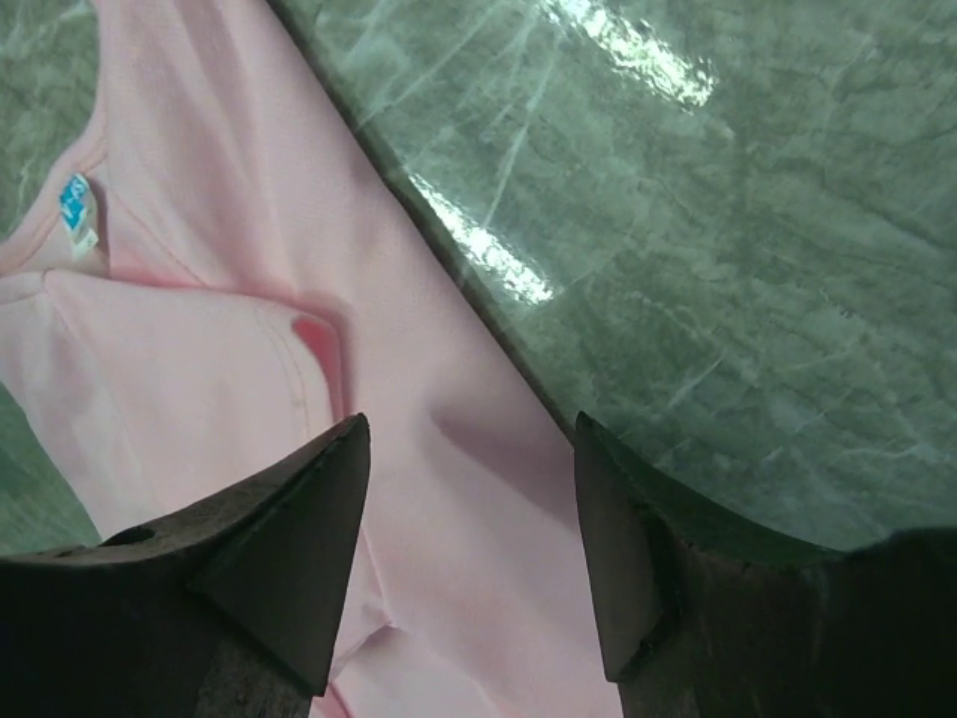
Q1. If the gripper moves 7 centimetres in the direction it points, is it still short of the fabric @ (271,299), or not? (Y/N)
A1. N

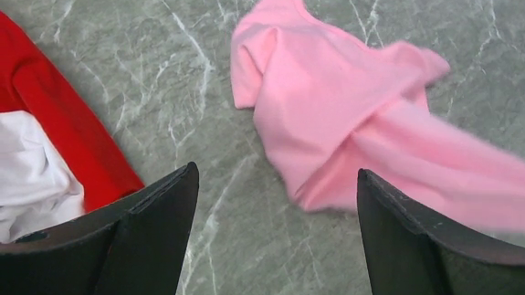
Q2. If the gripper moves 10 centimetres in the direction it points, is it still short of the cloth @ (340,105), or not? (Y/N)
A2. Y

